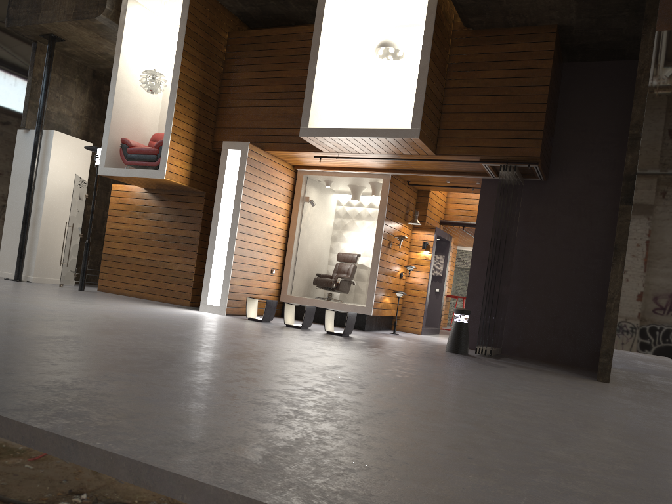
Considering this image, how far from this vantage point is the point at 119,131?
11.0 m

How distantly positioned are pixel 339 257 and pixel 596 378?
251 inches

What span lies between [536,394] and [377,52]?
6.55 metres

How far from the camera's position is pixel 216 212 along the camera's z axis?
411 inches

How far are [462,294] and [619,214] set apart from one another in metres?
13.2

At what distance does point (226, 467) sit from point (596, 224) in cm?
883

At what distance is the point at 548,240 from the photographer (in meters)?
9.82

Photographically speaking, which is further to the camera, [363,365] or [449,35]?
[449,35]

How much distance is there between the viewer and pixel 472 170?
32.8 feet

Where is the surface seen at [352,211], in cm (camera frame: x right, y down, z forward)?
(38, -156, 1307)

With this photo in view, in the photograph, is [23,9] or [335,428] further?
[23,9]

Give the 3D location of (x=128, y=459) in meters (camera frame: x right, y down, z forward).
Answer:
(-0.78, 0.67, 2.19)

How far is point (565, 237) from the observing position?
31.9ft

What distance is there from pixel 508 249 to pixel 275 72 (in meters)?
5.28

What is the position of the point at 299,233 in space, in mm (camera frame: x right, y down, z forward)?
(-742, -973, 11843)

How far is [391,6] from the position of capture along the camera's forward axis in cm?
992

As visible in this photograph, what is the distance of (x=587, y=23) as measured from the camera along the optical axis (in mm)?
8503

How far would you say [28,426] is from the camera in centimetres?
243

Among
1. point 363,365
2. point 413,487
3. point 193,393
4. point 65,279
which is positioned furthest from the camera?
point 65,279

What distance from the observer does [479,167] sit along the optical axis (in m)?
9.69

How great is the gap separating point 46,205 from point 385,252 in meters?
7.15

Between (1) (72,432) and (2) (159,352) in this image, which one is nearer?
(1) (72,432)

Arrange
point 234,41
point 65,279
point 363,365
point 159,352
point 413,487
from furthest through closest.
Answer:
point 65,279, point 234,41, point 363,365, point 159,352, point 413,487
